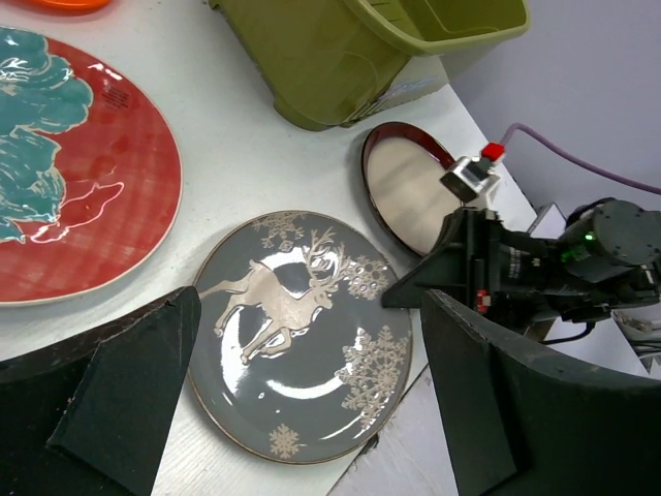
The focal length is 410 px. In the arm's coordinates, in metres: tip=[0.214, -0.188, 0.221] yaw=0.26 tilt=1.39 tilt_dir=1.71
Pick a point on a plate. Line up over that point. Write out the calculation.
Plate: pixel (302, 359)
Spot straight below the gripper: (168, 377)
Gap right in the picture: about 0.114 m
Gap up in the picture: about 0.028 m
Picture right, in the arm's axes = (cos(yaw), sin(yaw)) = (cos(0.26), sin(0.26)) = (0.966, 0.257)
Picture up, in the arm's axes = (-sin(yaw), cos(yaw)) = (-0.257, 0.966)
Move = gap right * picture right + gap up * picture up = 0.114 * (0.966, 0.257) + 0.028 * (-0.257, 0.966) = (0.103, 0.056) m
New position = tip + move = (0.214, -0.188) + (0.103, 0.056) = (0.317, -0.132) m
Length of the move = sqrt(0.103^2 + 0.056^2) = 0.117 m
Lined up before the move (within 0.02 m)? 0.117 >= 0.02, so no
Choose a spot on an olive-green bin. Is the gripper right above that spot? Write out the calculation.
Olive-green bin: pixel (328, 57)
Spot straight below the gripper: (168, 377)
Gap right in the picture: about 0.066 m
Gap up in the picture: about 0.271 m
Picture right, in the arm's axes = (cos(yaw), sin(yaw)) = (cos(0.26), sin(0.26)) = (0.966, 0.257)
Picture up, in the arm's axes = (-sin(yaw), cos(yaw)) = (-0.257, 0.966)
Move = gap right * picture right + gap up * picture up = 0.066 * (0.966, 0.257) + 0.271 * (-0.257, 0.966) = (-0.006, 0.279) m
New position = tip + move = (0.214, -0.188) + (-0.006, 0.279) = (0.208, 0.091) m
Length of the move = sqrt((-0.006)^2 + 0.279^2) = 0.279 m
Lined up (within 0.02 m)? 0.279 >= 0.02, so no
